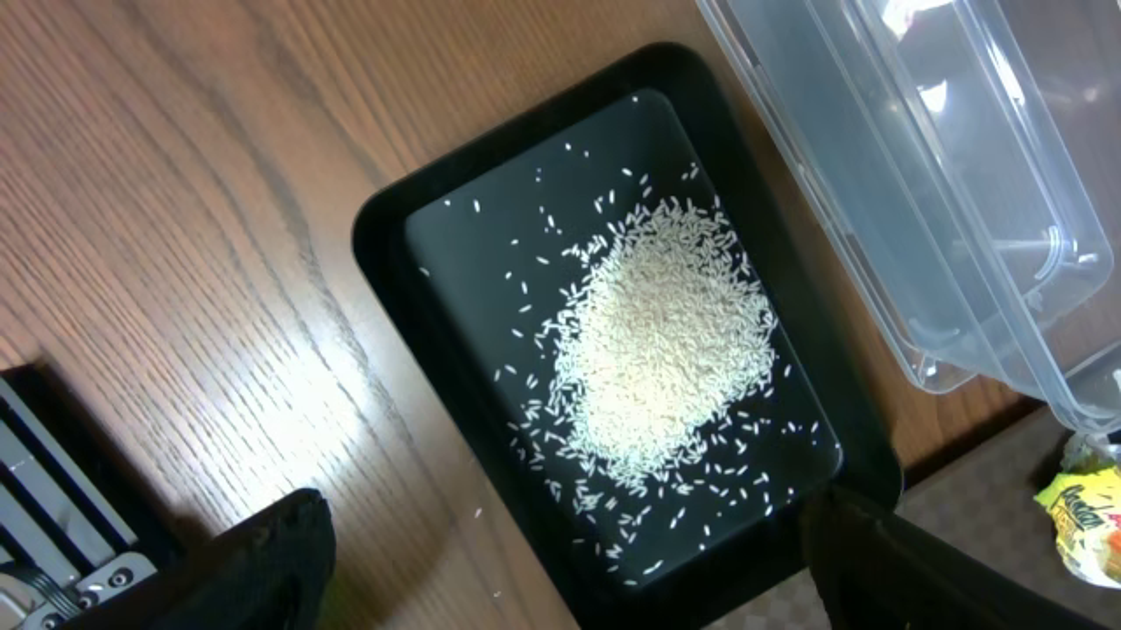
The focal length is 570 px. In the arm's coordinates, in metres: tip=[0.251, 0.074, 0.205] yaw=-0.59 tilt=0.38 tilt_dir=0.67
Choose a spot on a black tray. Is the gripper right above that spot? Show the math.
Black tray: at (643, 116)
Where the gripper would land: (514, 338)
Error right in the picture ~ 0.067 m
Error up in the picture ~ 0.119 m
Picture right, in the arm's axes = (cos(yaw), sin(yaw)) = (cos(-0.59), sin(-0.59)) = (0.831, -0.556)
Picture up, in the arm's axes = (-sin(yaw), cos(yaw)) = (0.556, 0.831)
Move = error right * picture right + error up * picture up = 0.067 * (0.831, -0.556) + 0.119 * (0.556, 0.831) = (0.122, 0.062) m
Target = tip + move = (0.251, 0.074) + (0.122, 0.062) = (0.373, 0.136) m
Distance to move = sqrt(0.122**2 + 0.062**2) = 0.137 m
Lined up (within 0.02 m)? 0.137 >= 0.02, so no
